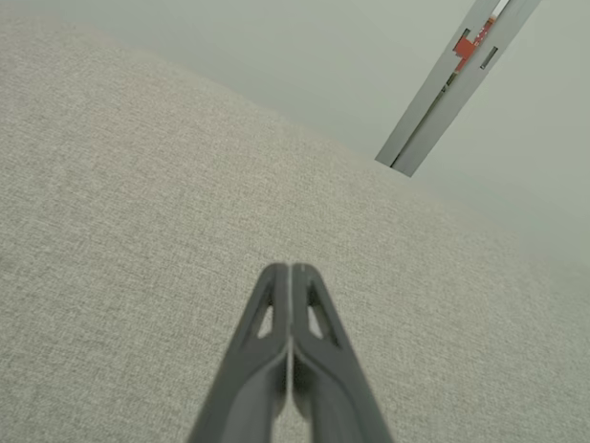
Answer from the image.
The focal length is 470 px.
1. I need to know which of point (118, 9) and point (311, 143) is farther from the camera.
point (118, 9)
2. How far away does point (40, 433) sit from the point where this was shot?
about 15.7 centimeters
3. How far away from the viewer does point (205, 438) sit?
about 6.1 centimeters
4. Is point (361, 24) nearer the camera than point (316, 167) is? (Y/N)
N
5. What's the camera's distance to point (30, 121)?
about 28.0 centimeters
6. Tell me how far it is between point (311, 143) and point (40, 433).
about 34.3 centimeters
